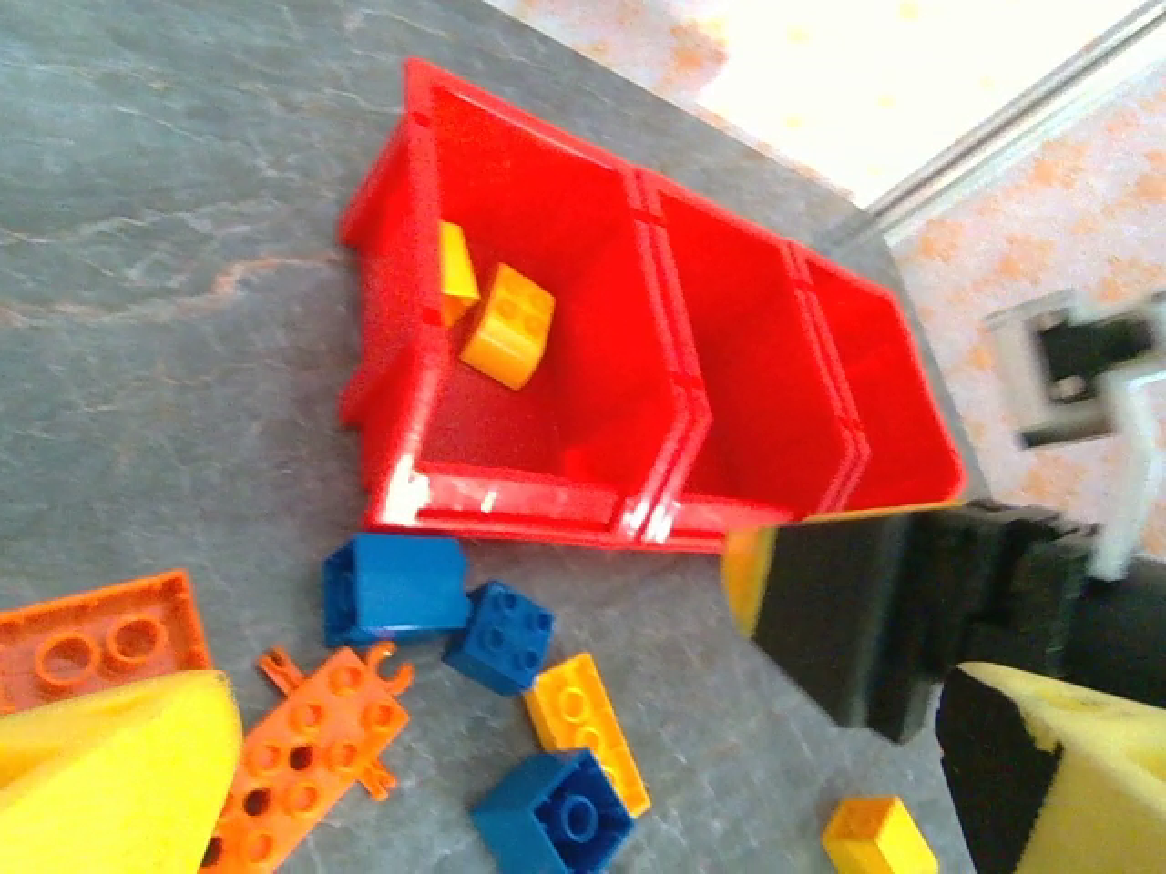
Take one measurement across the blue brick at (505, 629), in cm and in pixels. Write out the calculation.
True size ≈ 3.5 cm
Edges: (478, 680), (524, 597)
Size in pixels = √((524 - 478)² + (680 - 597)²) = 95 px
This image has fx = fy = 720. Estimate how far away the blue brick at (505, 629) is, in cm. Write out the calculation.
Depth = focal length · true size / size in pixels = 720 · 3.5 / 95 = 26.5 cm
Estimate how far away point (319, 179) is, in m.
0.331
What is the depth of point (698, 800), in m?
0.314
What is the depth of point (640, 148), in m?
0.526
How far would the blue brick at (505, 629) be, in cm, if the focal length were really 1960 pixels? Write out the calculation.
Depth = focal length · true size / size in pixels = 1960 · 3.5 / 95 = 72.2 cm
